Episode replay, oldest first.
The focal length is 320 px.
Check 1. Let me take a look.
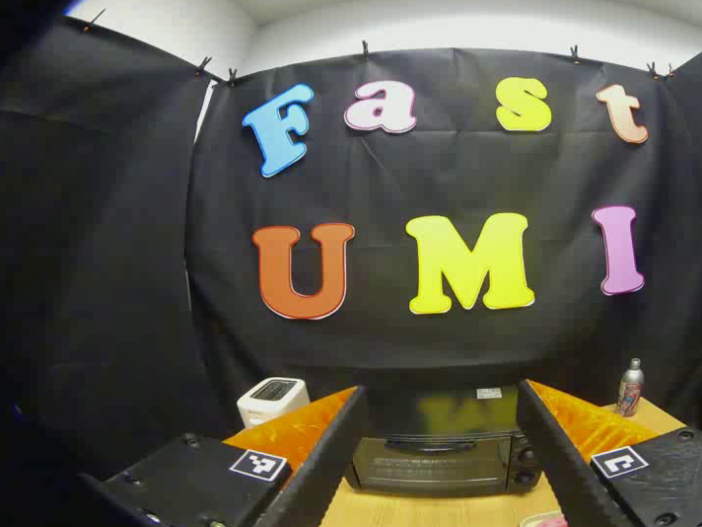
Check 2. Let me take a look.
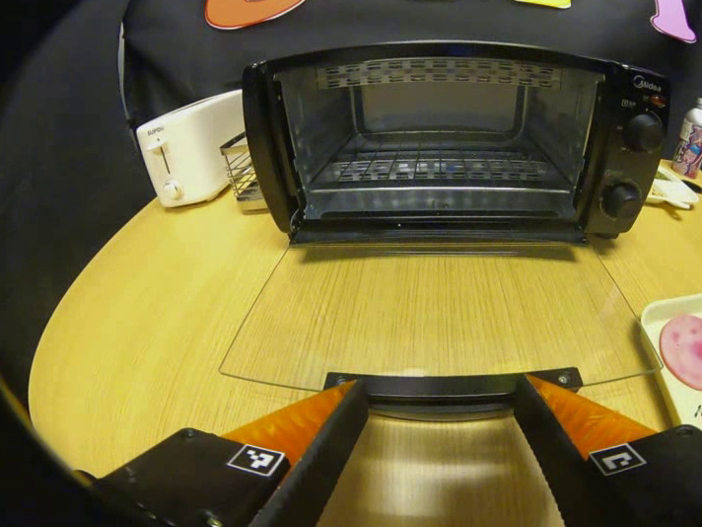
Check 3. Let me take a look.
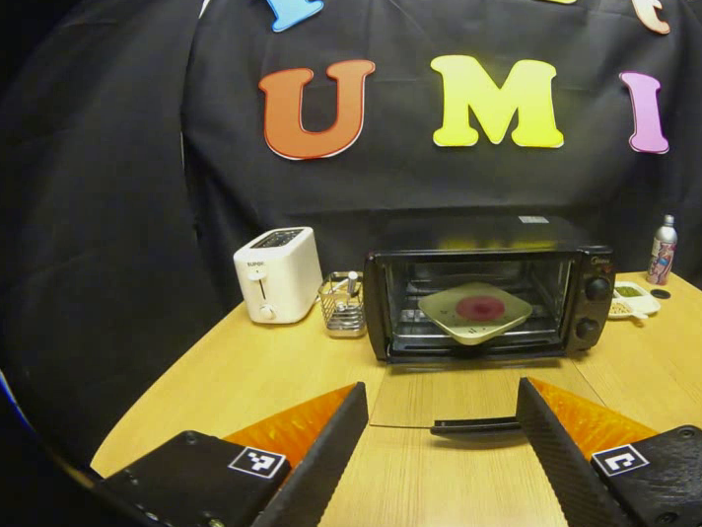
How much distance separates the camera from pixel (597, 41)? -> 0.428 m
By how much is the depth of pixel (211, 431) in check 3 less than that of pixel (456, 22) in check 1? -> 0.500 m
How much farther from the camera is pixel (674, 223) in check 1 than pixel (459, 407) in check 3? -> 0.214 m
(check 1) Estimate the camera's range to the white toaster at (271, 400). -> 0.595 m
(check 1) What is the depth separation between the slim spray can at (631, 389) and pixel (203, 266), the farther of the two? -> 0.447 m
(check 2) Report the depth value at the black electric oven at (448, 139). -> 0.361 m
